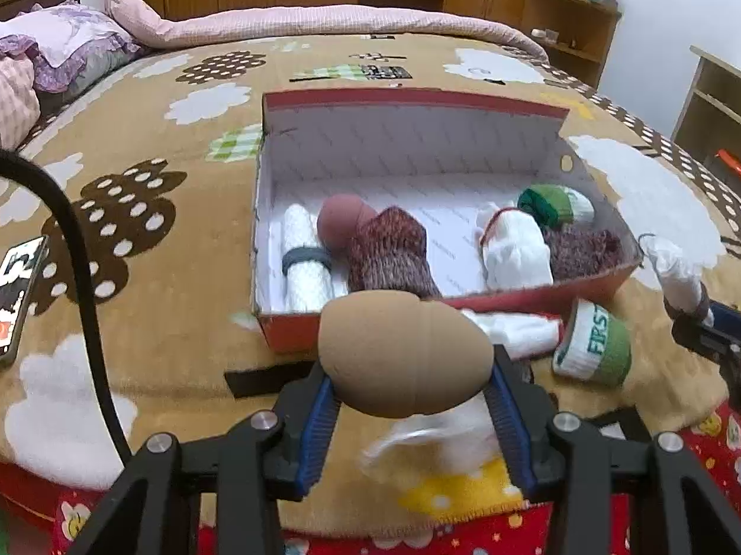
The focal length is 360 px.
[request] Starting at the camera, which would the arm touch after the longer straight move, the red shoebox or the tan sock ball?
[reply] the red shoebox
[request] With image rows numbered from the top starting at zero, is the row number of the tan sock ball smaller than that of the red shoebox?
[reply] no
